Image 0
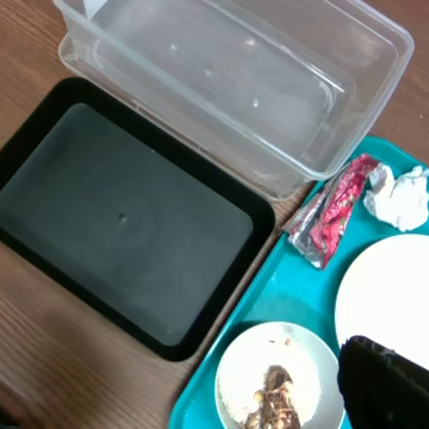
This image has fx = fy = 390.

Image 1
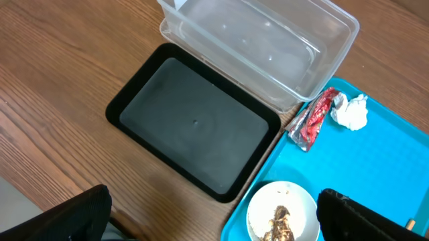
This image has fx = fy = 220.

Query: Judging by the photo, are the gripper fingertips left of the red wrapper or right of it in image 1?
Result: Left.
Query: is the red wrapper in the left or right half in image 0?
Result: Right.
